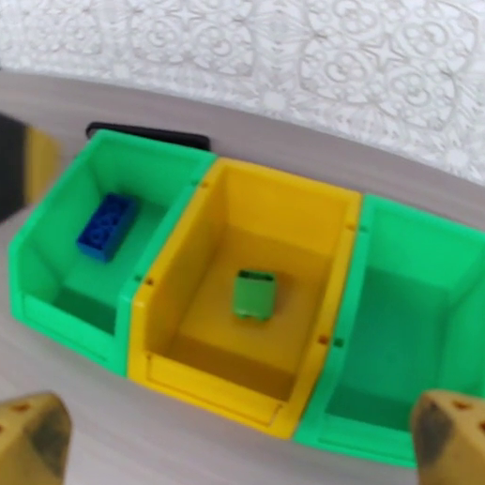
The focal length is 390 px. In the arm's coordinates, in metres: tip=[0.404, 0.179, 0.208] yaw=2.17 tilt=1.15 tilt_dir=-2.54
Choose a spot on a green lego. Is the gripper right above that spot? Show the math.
Green lego: pixel (256, 295)
Going straight down, the gripper lands at: (255, 466)
Error right in the picture: about 0.004 m
Error up in the picture: about 0.128 m
Picture right, in the arm's axes = (cos(yaw), sin(yaw)) = (cos(2.17), sin(2.17)) = (-0.564, 0.826)
Picture up, in the arm's axes = (-sin(yaw), cos(yaw)) = (-0.826, -0.564)
Move = error right * picture right + error up * picture up = 0.004 * (-0.564, 0.826) + 0.128 * (-0.826, -0.564) = (-0.108, -0.069) m
Goal = tip + move = (0.404, 0.179) + (-0.108, -0.069) = (0.296, 0.110) m
Distance to move = sqrt((-0.108)^2 + (-0.069)^2) = 0.128 m
Lined up (within 0.02 m)? 0.128 >= 0.02, so no
